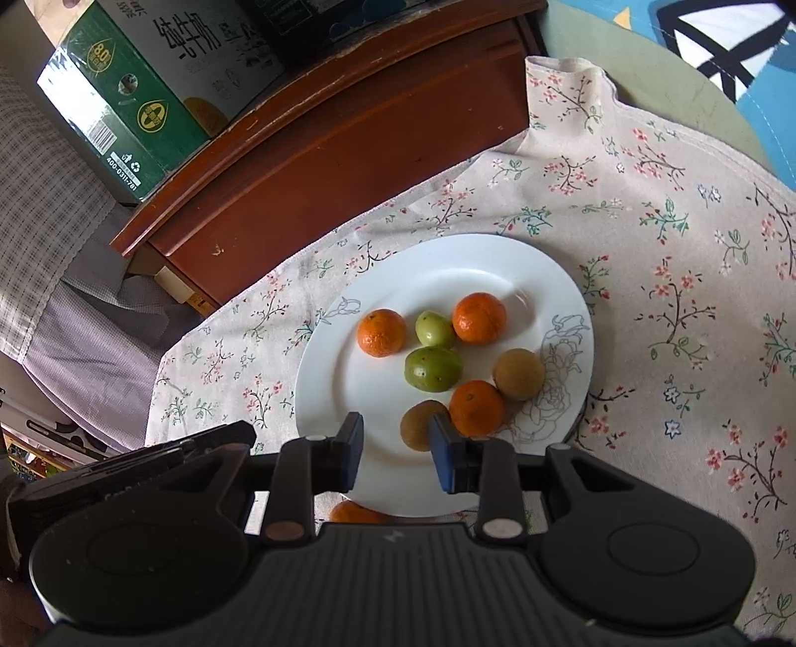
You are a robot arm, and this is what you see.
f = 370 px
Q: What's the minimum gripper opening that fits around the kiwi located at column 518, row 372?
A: 0.027 meters
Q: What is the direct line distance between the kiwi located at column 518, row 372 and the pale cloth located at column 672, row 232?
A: 0.163 meters
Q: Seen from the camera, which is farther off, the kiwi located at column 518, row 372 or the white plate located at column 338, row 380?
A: the white plate
